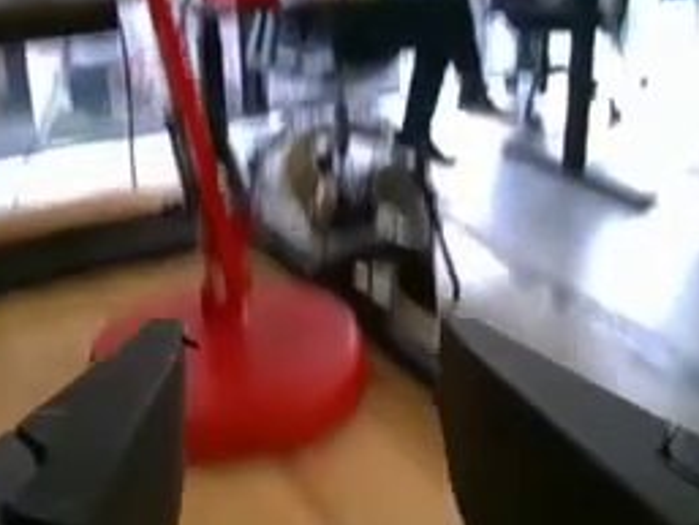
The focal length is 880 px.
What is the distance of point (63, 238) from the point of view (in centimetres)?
62.9

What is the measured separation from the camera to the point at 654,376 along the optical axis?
212.8 centimetres

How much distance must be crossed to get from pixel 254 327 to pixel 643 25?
180.16 inches

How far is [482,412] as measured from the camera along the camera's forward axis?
0.095 meters

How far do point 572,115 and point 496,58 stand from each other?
1.524ft

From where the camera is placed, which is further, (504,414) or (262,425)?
(262,425)

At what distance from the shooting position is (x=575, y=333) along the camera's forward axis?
231.4cm

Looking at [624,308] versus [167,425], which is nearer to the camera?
[167,425]

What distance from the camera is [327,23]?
9.546 ft

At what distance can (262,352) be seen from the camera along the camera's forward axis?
0.448 m

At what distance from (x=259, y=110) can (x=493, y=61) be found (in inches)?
46.71

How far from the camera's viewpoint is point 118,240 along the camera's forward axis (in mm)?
623

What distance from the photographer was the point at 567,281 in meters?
2.598

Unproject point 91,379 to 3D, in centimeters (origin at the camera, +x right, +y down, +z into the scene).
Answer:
(-2.5, 1.1, 8.3)

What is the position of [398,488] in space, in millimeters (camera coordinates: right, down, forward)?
(20, 97, 396)

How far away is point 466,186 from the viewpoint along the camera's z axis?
334.1 cm

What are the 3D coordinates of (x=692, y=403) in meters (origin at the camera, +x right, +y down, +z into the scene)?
(0.728, 0.300, 2.022)

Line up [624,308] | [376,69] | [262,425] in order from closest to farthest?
[262,425] < [624,308] < [376,69]

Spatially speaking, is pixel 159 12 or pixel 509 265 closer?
pixel 159 12

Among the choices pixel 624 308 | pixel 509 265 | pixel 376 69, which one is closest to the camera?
pixel 624 308

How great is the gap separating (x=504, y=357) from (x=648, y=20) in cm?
490.4

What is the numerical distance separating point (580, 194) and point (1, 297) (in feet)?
9.448

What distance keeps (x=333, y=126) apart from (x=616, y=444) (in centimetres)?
285.5
